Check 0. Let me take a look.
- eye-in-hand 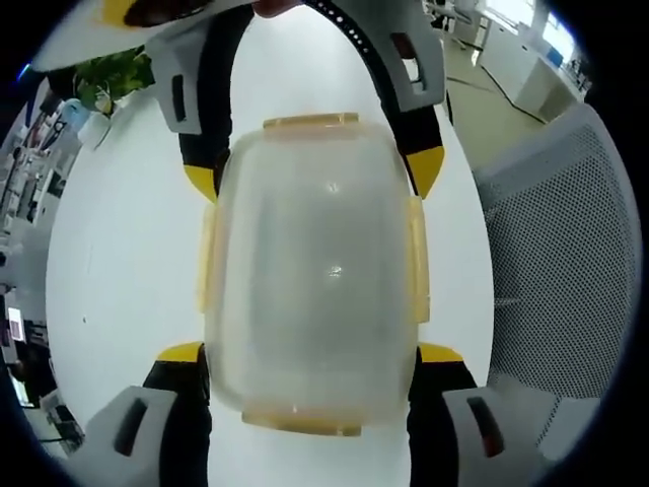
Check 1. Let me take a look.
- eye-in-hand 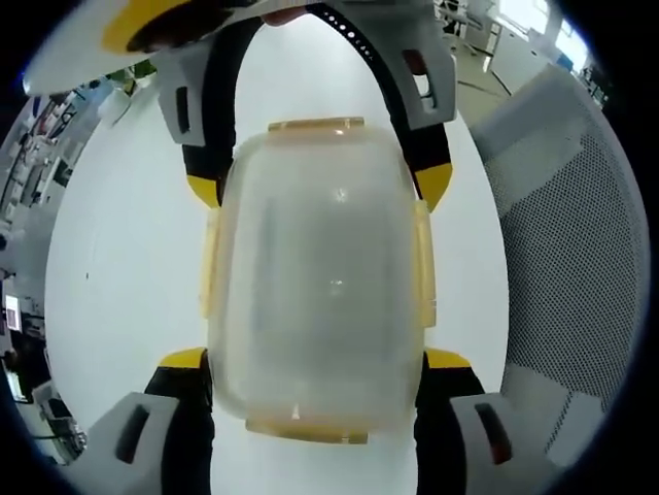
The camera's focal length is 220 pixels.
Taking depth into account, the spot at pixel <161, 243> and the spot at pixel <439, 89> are two hundred seventy-four millimetres apart.
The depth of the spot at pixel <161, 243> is one hundred ninety-seven millimetres.
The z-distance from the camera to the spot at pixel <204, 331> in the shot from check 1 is one hundred sixty-eight millimetres.
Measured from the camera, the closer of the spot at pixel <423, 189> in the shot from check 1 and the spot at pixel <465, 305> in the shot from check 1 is the spot at pixel <423, 189> in the shot from check 1.
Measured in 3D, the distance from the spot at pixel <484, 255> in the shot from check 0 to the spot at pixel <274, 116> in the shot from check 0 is two hundred seventy-one millimetres.
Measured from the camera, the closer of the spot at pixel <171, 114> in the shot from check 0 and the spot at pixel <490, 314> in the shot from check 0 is the spot at pixel <171, 114> in the shot from check 0.
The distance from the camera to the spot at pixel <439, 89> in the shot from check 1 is sixty-two millimetres.
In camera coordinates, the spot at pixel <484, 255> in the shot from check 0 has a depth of one hundred fifty-seven millimetres.
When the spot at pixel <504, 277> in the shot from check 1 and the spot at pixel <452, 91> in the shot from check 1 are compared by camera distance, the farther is the spot at pixel <504, 277> in the shot from check 1.
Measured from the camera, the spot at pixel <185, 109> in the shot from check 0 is seventy-one millimetres away.
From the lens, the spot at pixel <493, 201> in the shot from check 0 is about one hundred seventy millimetres away.
